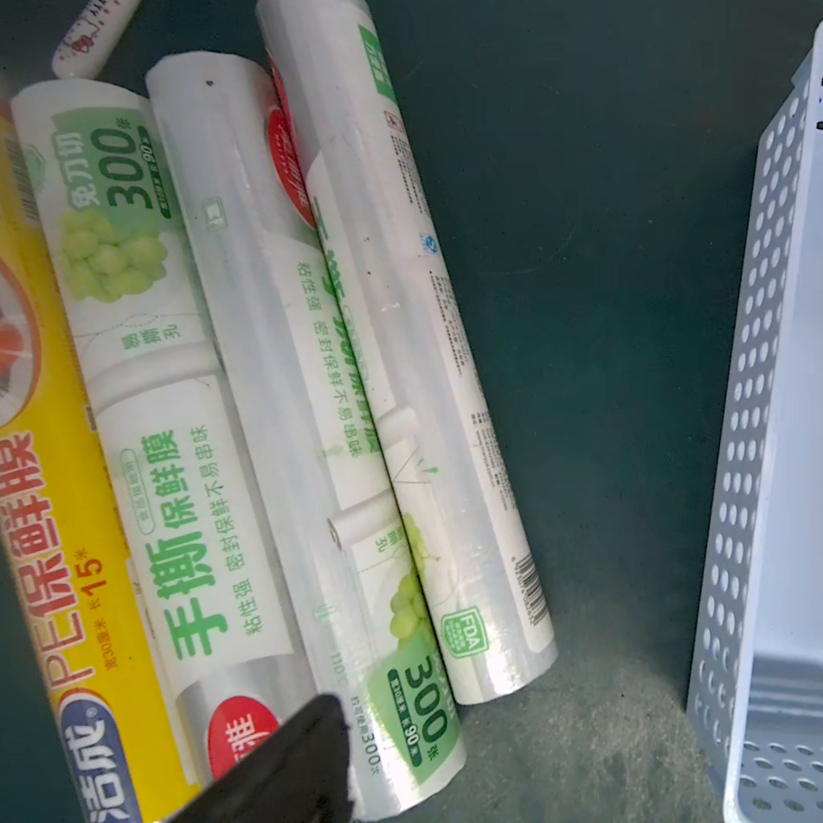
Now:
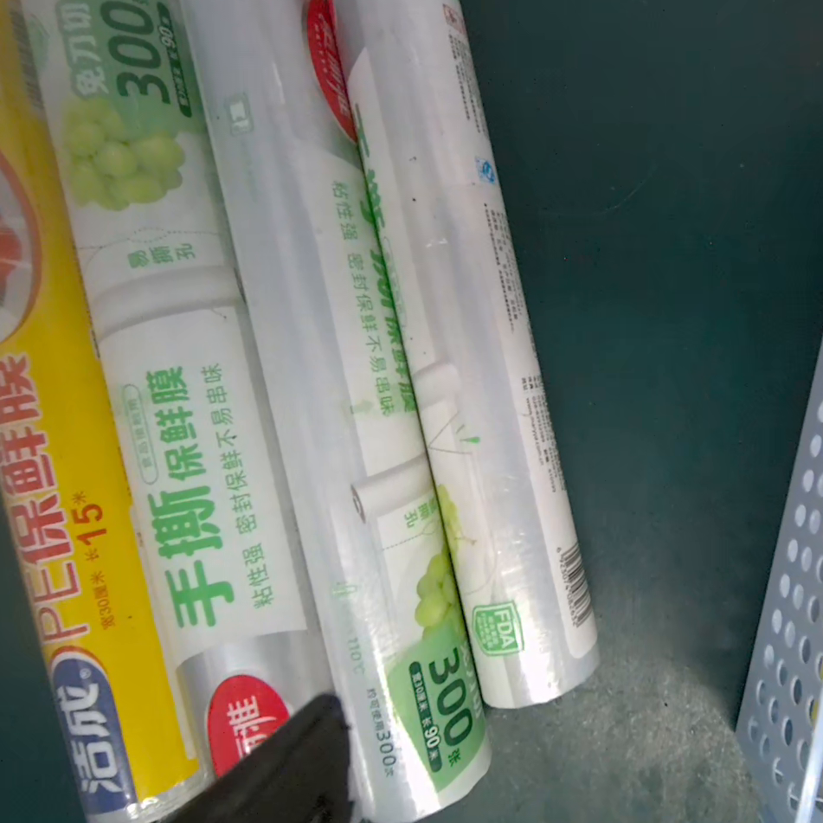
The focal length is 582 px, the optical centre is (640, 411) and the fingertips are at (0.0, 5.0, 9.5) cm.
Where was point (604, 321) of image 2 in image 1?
[541, 361]
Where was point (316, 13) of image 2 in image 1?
[276, 125]
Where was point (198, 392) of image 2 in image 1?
[188, 450]
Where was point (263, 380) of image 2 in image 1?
[243, 436]
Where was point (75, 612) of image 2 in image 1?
[81, 657]
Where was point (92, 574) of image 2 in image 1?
[95, 621]
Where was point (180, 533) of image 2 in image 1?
[176, 575]
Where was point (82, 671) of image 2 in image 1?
[89, 710]
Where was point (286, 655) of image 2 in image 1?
[276, 676]
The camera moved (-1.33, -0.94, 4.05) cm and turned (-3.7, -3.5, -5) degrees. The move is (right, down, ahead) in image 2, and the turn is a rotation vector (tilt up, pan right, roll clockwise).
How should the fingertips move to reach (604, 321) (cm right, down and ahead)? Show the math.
In image 1: (541, 361)
Lens distortion: small
Without the rotation = (541, 361) rotated by (3.7, 3.5, 5) degrees = (583, 317)
Disparity in x = 583 - 604 = -21 px
Pixels from centre = 583 - 640 = -57 px
Depth = (focal length * move right - pixels from centre * move ahead) / disparity = (582 * (-1.33) - (-57) * 4.05) / (-21) = (-774.06 - (-230.85)) / (-21) = -543.21 / (-21) = 25.9 cm
Right of the camera ~ -1.6 cm
Down from the camera ~ -3.7 cm
From the fingertips = (right, down, depth) - fingertips = (-1.6, -3.7, 25.9) - (0.0, 5.0, 9.5) = (-1.6, -8.7, 16.4) cm
Would closing now pinch that exact spot? no
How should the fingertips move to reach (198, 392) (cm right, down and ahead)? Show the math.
In image 1: (188, 450)
Lens distortion: small
Without the rotation = (188, 450) rotated by (3.7, 3.5, 5) degrees = (243, 375)
Disparity in x = 243 - 198 = 45 px
Pixels from centre = 243 - 640 = -397 px
Depth = (focal length * move right - pixels from centre * move ahead) / disparity = (582 * (-1.33) - (-397) * 4.05) / 45 = (-774.06 - (-1607.85)) / 45 = 833.79 / 45 = 18.5 cm
Right of the camera = (x - centre x) * depth / focal length = (198 - 640) * 18.5 / 582 = -14.0 cm
Down from the camera = (y - centre y) * depth / focal length = (392 - 411) * 18.5 / 582 = -0.6 cm
From the fingertips = (right, down, depth) - fingertips = (-14.0, -0.6, 18.5) - (0.0, 5.0, 9.5) = (-14.0, -5.6, 9.0) cm
Would closing now pinch that exact spot? no
